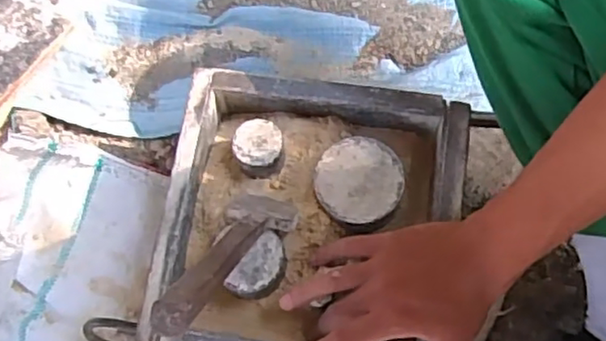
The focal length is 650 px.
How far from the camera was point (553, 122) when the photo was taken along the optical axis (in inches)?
18.32

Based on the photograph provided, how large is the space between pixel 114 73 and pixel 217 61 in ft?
0.363

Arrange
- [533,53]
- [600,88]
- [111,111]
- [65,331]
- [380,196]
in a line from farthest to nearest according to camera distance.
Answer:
1. [111,111]
2. [65,331]
3. [380,196]
4. [533,53]
5. [600,88]

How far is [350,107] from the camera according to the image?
55.0cm

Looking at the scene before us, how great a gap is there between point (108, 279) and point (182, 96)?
0.653ft

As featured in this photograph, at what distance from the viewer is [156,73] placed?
68.4cm

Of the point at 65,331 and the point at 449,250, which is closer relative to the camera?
the point at 449,250

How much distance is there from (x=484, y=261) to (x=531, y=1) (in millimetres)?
178

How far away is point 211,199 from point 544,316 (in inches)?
12.87

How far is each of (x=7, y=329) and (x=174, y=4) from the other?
36.8 cm

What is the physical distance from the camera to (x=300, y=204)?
21.43 inches

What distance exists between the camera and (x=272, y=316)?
1.769ft

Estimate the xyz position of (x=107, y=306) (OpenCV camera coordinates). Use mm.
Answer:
(-189, 132, 625)

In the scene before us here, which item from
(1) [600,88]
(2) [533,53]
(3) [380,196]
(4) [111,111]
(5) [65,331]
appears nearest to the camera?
(1) [600,88]

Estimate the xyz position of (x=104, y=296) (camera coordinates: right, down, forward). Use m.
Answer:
(-0.193, 0.123, 0.628)

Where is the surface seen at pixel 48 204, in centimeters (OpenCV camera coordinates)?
(-25.8, 3.4, 65.5)

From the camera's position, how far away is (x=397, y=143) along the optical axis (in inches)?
22.66

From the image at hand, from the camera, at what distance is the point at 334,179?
1.743ft

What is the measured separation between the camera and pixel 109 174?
2.168 ft

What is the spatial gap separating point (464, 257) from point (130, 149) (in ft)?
1.217

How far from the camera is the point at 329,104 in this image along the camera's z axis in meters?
0.551

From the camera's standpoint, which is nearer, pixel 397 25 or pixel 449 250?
pixel 449 250

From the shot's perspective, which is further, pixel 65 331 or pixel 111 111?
pixel 111 111
